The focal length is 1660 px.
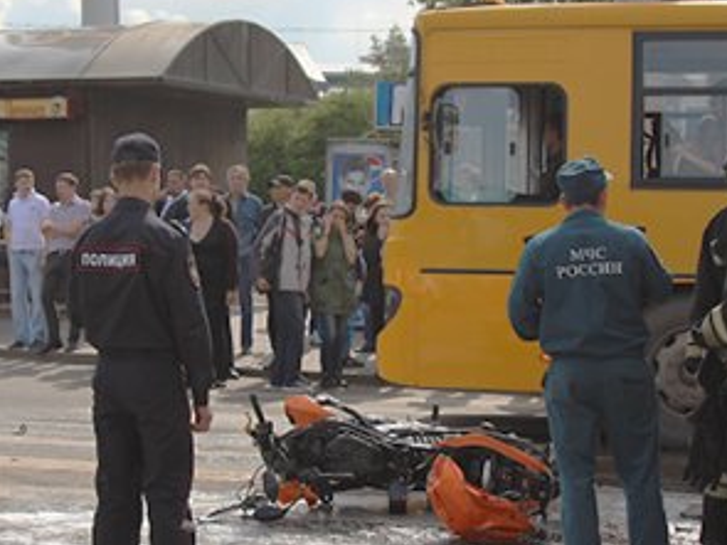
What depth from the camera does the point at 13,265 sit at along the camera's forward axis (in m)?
17.7

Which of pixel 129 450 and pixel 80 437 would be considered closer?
pixel 129 450

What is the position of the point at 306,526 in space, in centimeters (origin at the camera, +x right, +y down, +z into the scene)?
(-29, 127, 831)

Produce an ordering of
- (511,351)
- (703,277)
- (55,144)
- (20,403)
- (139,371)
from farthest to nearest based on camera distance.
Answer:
(55,144) → (20,403) → (511,351) → (703,277) → (139,371)

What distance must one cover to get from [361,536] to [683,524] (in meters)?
1.66

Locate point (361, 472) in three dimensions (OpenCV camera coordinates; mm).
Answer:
(-15, 1024, 8533)

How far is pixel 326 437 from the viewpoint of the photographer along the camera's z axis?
334 inches

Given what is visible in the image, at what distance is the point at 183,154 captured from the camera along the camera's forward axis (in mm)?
24428

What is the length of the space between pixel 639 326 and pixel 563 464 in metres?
0.65

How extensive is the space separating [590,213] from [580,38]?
4.26 metres

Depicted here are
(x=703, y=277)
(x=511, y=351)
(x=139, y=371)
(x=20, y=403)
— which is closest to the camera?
(x=139, y=371)

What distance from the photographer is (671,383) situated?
10553 millimetres

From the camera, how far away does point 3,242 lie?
63.0 feet

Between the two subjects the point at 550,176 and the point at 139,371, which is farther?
the point at 550,176

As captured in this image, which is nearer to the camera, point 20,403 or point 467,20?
point 467,20

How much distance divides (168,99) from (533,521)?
16815 millimetres

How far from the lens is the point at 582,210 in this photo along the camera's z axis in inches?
267

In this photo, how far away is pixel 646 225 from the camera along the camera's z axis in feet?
35.3

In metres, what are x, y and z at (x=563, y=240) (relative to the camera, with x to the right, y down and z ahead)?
(0.80, -0.13, 6.74)

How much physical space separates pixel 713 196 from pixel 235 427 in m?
3.82

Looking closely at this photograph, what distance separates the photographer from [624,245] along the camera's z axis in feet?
21.9

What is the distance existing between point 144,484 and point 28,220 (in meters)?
11.7

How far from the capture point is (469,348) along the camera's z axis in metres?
10.9
